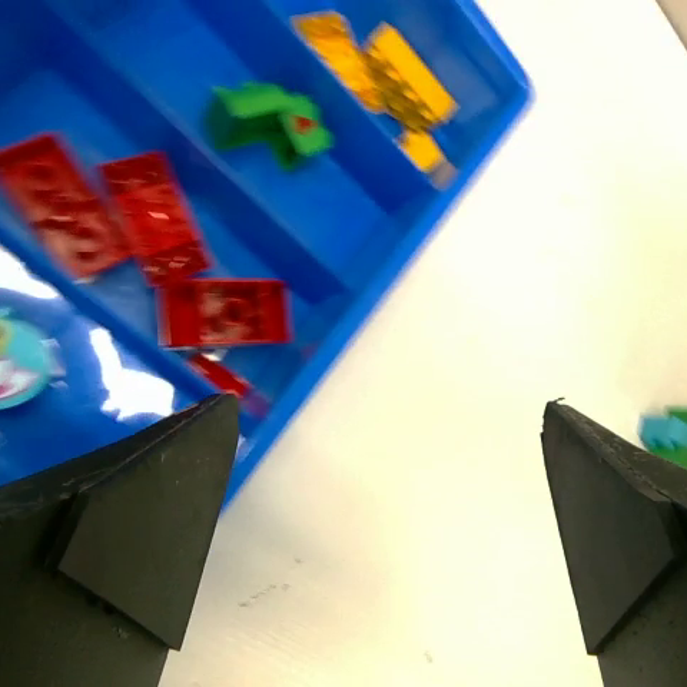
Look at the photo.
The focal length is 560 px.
[request] Fingertips to the blue tray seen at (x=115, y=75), what's the distance? Answer in mm. Digits only.
[reply] 207
